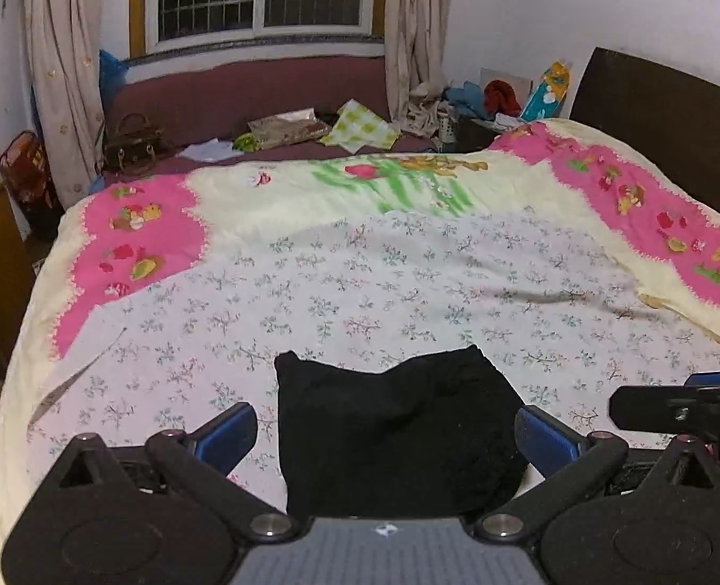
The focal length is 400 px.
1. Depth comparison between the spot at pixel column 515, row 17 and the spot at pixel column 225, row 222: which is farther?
I'd go with the spot at pixel column 515, row 17.
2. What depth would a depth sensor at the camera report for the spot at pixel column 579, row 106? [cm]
The camera is 145.4 cm from the spot at pixel column 579, row 106.
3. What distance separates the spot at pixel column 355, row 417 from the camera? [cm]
I'd estimate 39.0 cm.
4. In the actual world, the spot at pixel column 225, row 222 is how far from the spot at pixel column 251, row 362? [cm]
Roughly 36.9 cm in a straight line.
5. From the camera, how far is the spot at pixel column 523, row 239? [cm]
The camera is 78.5 cm from the spot at pixel column 523, row 239.
